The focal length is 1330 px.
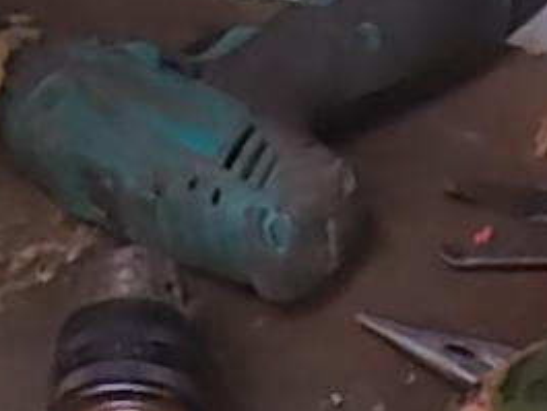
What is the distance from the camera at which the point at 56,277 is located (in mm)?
441

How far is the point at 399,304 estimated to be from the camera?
421mm

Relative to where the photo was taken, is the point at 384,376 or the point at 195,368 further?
the point at 384,376

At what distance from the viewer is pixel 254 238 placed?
1.283 ft

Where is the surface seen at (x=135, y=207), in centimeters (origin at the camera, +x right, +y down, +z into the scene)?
(-4.3, 0.1, 41.4)

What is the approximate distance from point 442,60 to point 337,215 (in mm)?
92

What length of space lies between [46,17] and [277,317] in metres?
0.210

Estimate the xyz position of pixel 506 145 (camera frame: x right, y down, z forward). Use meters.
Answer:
(0.083, -0.021, 0.473)

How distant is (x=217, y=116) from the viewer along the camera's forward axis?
417 mm

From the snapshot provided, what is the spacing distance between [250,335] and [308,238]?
0.134ft

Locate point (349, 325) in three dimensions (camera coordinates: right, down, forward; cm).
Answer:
(2.4, 3.8, 41.5)

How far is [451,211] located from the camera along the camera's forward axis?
0.447 m

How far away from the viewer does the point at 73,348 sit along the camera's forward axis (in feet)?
1.113

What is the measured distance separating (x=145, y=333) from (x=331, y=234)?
85 mm

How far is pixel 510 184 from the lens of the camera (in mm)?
455

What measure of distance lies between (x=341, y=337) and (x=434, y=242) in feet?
0.162

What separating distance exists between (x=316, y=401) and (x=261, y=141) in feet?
0.264

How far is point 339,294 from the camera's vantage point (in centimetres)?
42.1

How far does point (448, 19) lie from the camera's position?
46.4 centimetres
